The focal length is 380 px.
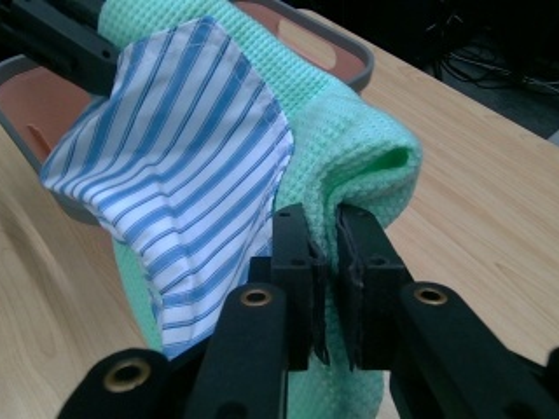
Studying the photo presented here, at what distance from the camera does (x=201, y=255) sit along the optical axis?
0.370 ft

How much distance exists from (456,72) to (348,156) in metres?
1.904

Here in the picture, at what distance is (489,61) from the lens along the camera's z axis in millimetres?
1748

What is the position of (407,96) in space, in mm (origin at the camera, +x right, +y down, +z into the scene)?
(151, -132, 441)

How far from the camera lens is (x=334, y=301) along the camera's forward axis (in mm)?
90

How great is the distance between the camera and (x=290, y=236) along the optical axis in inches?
3.33

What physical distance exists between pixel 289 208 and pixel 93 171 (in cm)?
7.9

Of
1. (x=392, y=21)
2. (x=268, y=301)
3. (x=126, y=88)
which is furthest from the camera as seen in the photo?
(x=392, y=21)

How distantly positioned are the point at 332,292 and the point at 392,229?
9.65 inches

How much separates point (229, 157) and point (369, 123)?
48 mm

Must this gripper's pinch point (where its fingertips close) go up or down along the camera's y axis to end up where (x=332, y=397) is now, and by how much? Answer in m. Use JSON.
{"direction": "down", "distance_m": 0.036}

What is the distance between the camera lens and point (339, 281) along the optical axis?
8.8 cm

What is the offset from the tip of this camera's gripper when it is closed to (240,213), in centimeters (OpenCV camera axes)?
(-2.4, -0.5, 0.3)

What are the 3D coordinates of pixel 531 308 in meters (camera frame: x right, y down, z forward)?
(0.190, 0.074, 0.279)

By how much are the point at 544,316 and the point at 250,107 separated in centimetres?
27.9

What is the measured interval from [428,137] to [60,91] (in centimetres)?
35.8

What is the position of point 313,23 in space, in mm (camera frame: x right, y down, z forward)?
(33, -177, 359)

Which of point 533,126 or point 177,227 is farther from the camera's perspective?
point 533,126

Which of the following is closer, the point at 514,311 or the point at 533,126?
the point at 514,311

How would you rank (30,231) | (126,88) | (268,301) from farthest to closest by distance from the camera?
(30,231) → (126,88) → (268,301)

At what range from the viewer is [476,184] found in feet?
1.171

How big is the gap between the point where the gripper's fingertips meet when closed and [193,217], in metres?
0.040

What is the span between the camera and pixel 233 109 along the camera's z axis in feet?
0.422

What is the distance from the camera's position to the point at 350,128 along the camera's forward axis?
9.7 cm

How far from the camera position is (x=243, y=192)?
0.384ft

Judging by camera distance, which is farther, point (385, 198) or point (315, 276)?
point (385, 198)

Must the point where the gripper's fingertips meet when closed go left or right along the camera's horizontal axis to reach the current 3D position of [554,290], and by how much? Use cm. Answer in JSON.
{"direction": "right", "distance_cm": 20.3}
